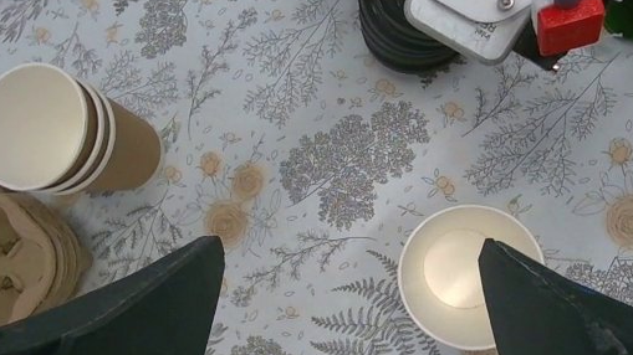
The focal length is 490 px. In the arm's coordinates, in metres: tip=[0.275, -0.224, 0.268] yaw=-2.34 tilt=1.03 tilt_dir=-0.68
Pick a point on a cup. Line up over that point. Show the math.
Cup: at (35, 122)
Spot straight below the gripper: (398, 260)
Offset right in the image ≈ -0.244 m
Offset up in the image ≈ 0.092 m
Image right, in the arm's axes = (cos(yaw), sin(yaw)) = (cos(-2.34), sin(-2.34)) = (-0.696, -0.718)
Image up, in the arm's axes = (-sin(yaw), cos(yaw)) = (0.718, -0.696)
Move = offset right × image right + offset up × image up = -0.244 × (-0.696, -0.718) + 0.092 × (0.718, -0.696) = (0.236, 0.111) m
Goal = tip + move = (0.275, -0.224) + (0.236, 0.111) = (0.511, -0.113) m
Length of the move = √(0.236² + 0.111²) = 0.261 m
Lined up to begin with (within 0.02 m)? 0.261 ≥ 0.02, so no
